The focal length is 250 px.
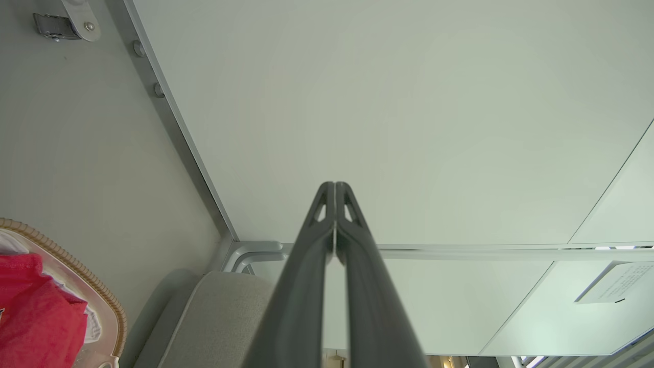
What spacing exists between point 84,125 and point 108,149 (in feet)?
0.21

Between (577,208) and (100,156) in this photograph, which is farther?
(577,208)

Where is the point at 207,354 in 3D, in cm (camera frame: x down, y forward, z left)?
(37.0, 49.5, 24.6)

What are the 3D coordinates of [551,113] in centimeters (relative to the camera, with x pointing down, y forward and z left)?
(-12.9, 51.2, -47.5)

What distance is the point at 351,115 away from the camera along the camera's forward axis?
571 millimetres

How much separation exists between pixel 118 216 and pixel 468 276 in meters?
1.04

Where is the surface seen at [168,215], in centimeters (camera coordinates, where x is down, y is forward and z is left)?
(11.2, 66.8, 43.3)

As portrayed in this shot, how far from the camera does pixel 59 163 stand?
40.9 centimetres

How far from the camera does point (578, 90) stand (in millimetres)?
478

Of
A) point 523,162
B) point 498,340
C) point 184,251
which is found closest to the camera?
point 523,162

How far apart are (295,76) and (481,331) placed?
4.260ft

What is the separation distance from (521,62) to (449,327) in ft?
3.62

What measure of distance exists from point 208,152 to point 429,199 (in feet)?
2.03

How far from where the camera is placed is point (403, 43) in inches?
18.52

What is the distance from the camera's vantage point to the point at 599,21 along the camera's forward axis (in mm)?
405

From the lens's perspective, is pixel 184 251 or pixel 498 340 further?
pixel 498 340

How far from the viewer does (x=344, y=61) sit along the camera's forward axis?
50.4cm

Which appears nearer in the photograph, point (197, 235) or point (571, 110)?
point (571, 110)

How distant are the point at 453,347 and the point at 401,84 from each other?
1.27m

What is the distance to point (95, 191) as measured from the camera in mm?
475

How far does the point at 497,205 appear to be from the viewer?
677 millimetres

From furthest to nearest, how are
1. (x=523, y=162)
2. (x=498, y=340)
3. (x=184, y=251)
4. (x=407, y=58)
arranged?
(x=498, y=340)
(x=184, y=251)
(x=523, y=162)
(x=407, y=58)

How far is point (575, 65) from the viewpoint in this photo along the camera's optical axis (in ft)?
1.48
